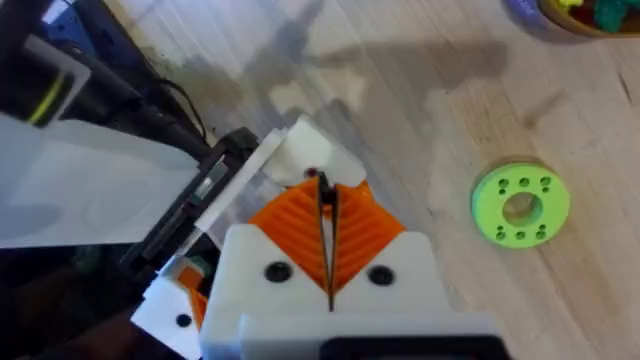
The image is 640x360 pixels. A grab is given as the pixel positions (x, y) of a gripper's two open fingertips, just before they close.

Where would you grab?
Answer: [[516, 201], [561, 166]]

